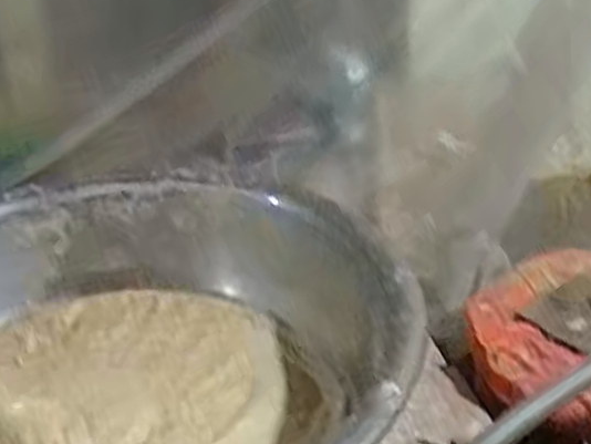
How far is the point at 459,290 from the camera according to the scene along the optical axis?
3.665ft

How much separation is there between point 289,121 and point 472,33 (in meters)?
0.27

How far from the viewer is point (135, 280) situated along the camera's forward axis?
3.482 ft

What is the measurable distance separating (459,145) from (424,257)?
0.16 metres

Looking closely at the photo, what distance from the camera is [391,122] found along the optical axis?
112.7 centimetres

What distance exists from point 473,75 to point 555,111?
11.8cm

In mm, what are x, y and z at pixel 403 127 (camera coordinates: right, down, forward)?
(144, -126, 1136)

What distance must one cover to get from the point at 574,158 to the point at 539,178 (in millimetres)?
60

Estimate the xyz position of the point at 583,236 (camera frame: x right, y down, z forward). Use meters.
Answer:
(0.428, 0.021, 1.252)

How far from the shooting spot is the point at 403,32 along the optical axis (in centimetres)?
110.8

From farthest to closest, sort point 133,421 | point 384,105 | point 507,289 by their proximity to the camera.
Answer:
point 384,105 > point 507,289 > point 133,421

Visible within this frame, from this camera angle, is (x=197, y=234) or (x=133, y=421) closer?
(x=133, y=421)

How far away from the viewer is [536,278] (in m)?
1.01

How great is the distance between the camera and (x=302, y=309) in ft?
3.27

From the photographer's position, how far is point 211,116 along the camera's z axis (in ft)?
3.82

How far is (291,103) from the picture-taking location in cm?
112.7

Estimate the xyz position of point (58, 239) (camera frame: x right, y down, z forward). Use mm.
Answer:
(-289, 21, 1061)

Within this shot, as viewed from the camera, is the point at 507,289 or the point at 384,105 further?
the point at 384,105

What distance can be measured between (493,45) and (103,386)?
2.103 ft

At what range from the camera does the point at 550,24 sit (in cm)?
107.9

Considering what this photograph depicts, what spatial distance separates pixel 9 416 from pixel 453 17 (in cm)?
70.9

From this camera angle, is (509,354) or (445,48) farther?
(445,48)

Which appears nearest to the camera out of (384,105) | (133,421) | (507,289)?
(133,421)
